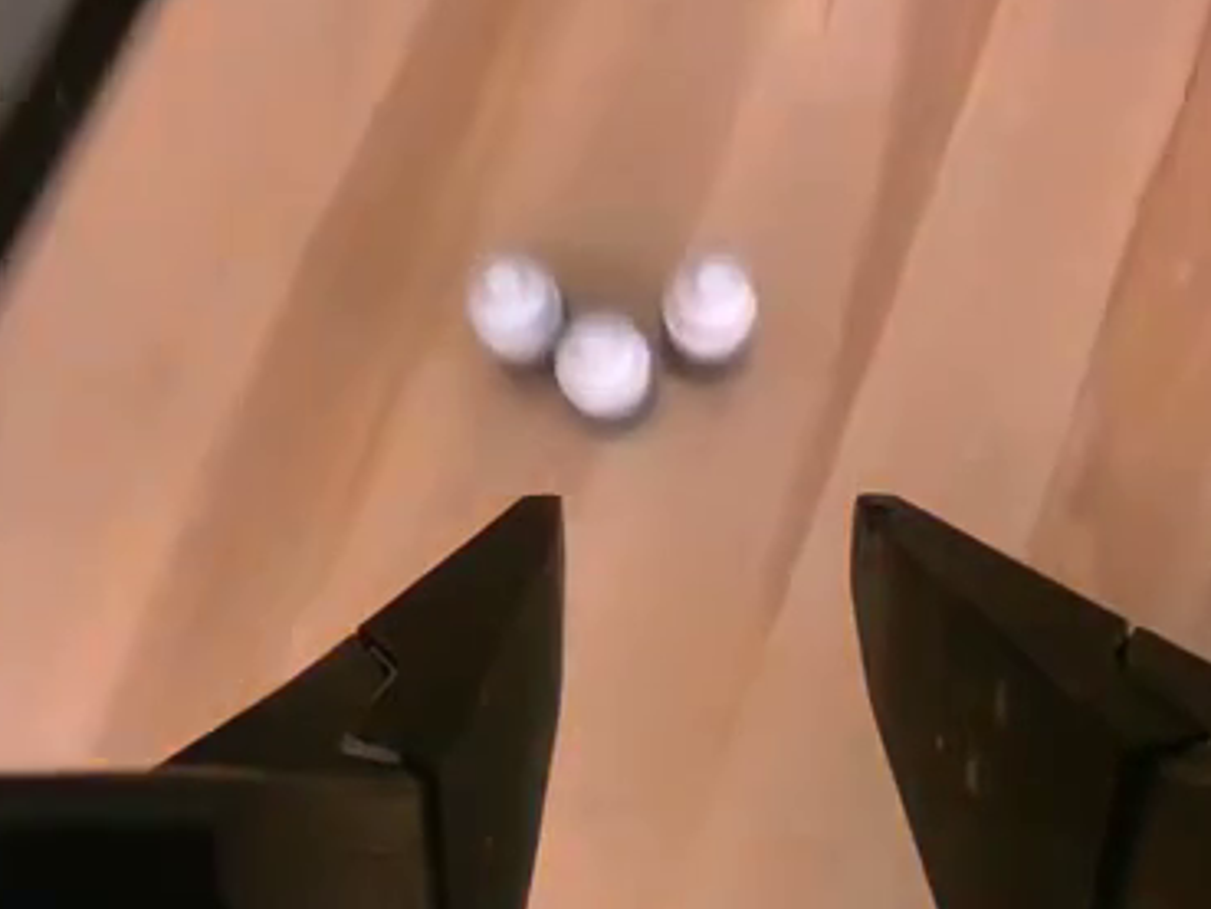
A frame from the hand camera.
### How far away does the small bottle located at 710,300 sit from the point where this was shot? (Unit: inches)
7

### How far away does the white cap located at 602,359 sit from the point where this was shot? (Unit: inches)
8

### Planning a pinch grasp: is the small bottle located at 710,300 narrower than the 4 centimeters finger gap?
yes

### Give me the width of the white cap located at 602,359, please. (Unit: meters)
0.02

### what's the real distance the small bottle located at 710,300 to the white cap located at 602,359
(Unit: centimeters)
2

